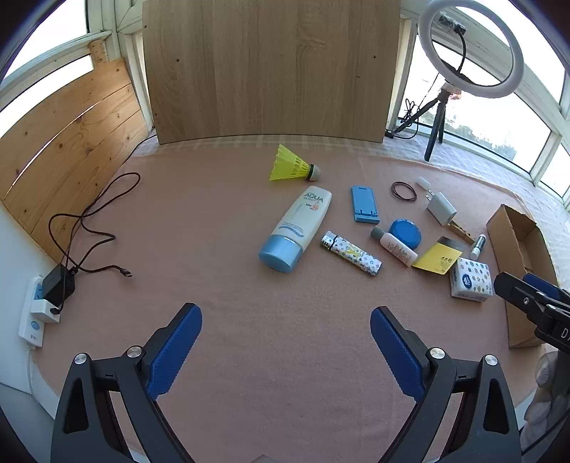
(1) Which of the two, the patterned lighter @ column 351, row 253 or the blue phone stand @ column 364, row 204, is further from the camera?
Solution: blue phone stand
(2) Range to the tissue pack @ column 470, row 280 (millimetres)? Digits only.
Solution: 216
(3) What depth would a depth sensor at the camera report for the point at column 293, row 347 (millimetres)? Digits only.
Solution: 208
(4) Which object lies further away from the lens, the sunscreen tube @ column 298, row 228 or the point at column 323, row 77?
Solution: point at column 323, row 77
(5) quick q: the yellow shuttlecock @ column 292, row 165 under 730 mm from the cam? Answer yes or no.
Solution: yes
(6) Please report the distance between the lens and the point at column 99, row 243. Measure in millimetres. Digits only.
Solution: 273
